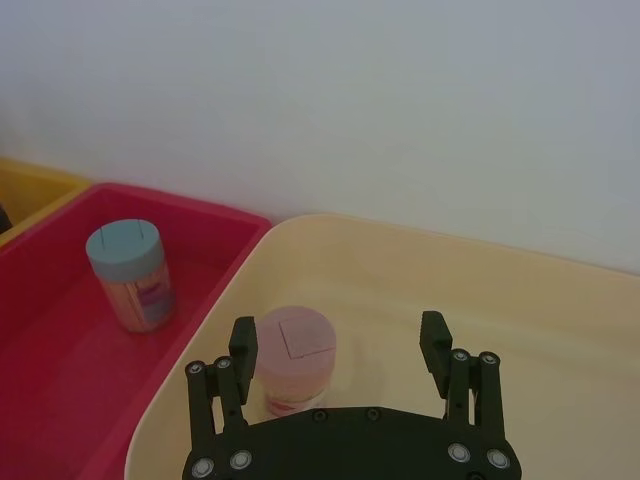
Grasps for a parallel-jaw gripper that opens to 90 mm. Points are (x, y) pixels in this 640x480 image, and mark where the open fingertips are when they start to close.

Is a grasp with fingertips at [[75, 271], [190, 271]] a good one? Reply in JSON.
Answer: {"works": true}

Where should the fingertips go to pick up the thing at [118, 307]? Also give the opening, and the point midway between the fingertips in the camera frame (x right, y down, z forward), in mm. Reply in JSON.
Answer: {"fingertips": [[83, 287], [179, 254]], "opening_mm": 71, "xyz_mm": [-143, 23, 298]}

